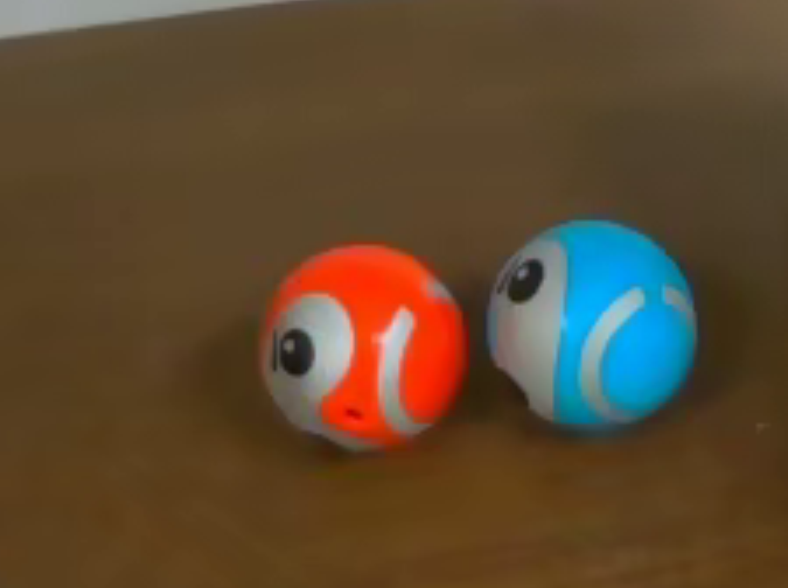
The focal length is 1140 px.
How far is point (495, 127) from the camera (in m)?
0.49
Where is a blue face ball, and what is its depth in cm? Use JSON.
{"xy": [590, 309], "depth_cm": 30.2}
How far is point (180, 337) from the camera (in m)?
0.39
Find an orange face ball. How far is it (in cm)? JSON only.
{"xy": [365, 316], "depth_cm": 30.4}
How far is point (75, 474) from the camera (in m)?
0.34
